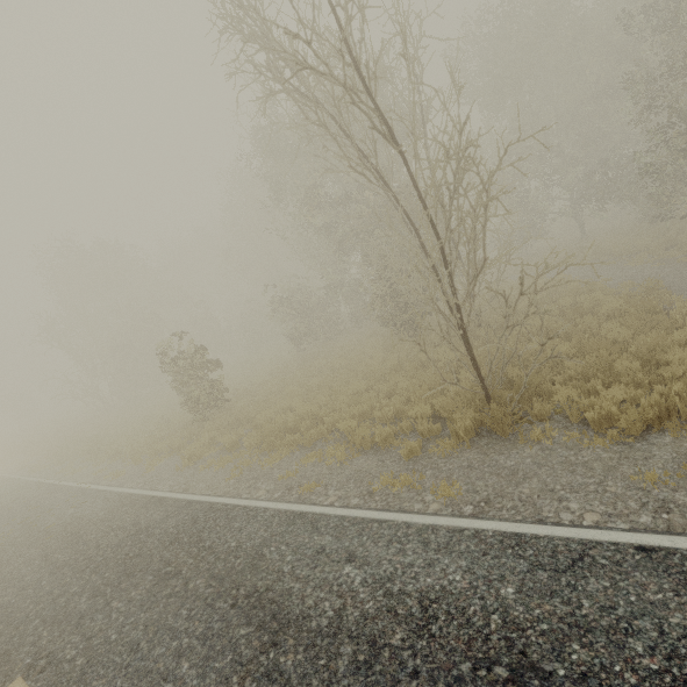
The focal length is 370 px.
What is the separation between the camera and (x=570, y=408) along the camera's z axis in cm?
667

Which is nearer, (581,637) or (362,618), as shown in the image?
(581,637)

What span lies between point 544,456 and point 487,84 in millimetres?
26752

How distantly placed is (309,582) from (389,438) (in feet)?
11.9

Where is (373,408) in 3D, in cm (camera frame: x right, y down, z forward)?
(85, 182, 1030)

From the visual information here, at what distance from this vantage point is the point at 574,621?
3081 millimetres

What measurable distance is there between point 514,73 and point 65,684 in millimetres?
28333

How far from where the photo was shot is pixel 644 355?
7.04 m

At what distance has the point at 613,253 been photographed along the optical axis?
64.0 feet

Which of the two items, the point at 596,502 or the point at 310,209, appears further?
the point at 310,209

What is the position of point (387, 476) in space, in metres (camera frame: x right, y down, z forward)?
(0.79, 2.35, 6.52)

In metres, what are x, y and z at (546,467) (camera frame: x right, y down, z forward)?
(2.99, 1.83, 5.36)

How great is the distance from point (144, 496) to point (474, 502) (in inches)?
332

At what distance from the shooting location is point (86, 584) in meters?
6.45

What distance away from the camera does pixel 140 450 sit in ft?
47.6

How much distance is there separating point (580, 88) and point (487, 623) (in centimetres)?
2902

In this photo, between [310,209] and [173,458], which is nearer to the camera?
[173,458]

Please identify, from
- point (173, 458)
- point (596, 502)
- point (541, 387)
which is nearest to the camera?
point (596, 502)

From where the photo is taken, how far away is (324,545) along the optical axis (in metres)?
5.22

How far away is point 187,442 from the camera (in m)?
13.9

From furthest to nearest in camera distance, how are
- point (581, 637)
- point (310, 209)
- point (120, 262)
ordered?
point (120, 262) → point (310, 209) → point (581, 637)

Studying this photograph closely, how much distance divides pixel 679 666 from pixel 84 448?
20291 mm

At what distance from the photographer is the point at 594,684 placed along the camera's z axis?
262cm
